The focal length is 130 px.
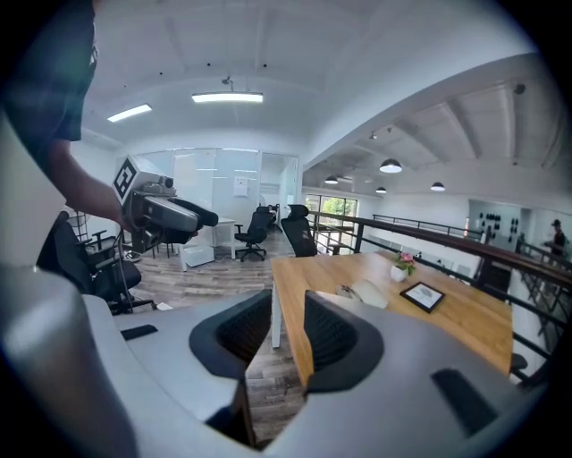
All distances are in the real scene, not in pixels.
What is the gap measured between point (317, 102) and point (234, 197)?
2867 millimetres

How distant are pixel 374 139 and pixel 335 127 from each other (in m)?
2.86

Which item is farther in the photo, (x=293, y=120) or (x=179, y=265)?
(x=293, y=120)

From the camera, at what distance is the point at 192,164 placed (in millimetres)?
2634

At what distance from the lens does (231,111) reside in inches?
100.58

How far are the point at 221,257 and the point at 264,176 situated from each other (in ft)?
8.15

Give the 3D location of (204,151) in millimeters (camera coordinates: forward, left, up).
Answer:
(2651, 1997, 1766)

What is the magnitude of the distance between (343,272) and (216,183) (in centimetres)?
318.5

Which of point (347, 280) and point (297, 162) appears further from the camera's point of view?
point (297, 162)

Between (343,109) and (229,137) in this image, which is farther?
(229,137)

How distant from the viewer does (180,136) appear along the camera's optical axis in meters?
2.40

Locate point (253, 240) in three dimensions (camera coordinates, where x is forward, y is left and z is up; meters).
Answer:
(2.533, 0.680, -0.263)

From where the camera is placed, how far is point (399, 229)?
3.224 feet

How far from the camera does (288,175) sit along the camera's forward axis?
11.939 ft

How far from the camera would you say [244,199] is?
3.06m

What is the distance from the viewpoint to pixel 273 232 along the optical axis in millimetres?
5055

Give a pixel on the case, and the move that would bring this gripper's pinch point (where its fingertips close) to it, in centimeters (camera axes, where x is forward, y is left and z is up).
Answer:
(368,292), offset (31.2, -29.4, -18.7)

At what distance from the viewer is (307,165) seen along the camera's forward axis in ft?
10.59
